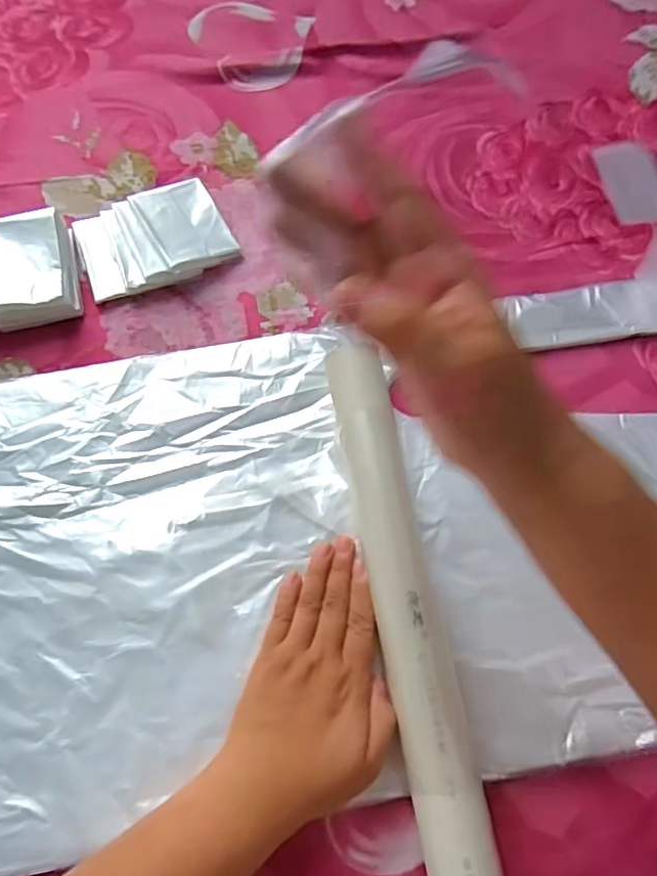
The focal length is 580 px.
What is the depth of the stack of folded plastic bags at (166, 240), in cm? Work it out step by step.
Edges: (82, 262), (222, 217)
Actual size ≈ 12.1 cm
Size in the image = sqrt((222 - 82)^2 + (262 - 217)^2) = 147 px
Depth = focal length * actual size / size in the image = 580 * 12.1 / 147 = 47.7 cm
